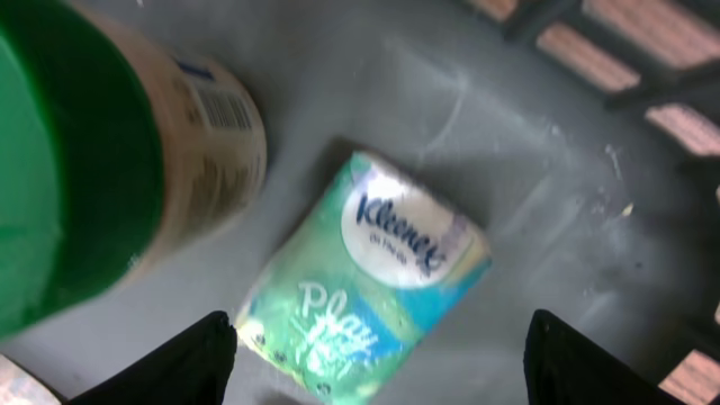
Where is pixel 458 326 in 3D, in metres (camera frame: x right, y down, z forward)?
(0.036, 0.046, 0.137)

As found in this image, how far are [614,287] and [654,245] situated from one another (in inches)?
0.73

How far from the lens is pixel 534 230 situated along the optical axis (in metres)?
0.126

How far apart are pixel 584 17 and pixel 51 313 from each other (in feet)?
0.392

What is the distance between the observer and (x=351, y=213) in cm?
10.5

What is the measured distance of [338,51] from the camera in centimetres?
12.3

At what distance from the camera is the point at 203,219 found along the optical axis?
0.096 m

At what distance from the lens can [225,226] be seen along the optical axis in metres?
0.138

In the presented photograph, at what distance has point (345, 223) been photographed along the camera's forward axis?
10.5cm

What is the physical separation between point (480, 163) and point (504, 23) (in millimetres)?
44

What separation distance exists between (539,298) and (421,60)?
0.093 m

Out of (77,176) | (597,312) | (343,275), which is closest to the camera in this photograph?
(77,176)

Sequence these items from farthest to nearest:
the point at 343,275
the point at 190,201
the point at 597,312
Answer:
the point at 597,312, the point at 343,275, the point at 190,201

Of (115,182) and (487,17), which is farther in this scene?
(487,17)

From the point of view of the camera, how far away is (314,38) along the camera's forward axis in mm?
124

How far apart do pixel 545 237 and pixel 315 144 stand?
8.7 cm

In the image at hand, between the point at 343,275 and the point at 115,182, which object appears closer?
the point at 115,182

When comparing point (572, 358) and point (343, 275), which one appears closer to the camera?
point (572, 358)

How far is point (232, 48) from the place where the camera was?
0.128 meters

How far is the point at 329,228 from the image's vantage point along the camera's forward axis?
10.6 centimetres

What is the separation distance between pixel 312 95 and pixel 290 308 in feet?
0.236

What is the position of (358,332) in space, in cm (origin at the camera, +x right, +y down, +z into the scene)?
(-0.1, 3.8, 10.8)

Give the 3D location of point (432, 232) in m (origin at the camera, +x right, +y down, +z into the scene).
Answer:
(0.020, 0.008, 0.104)
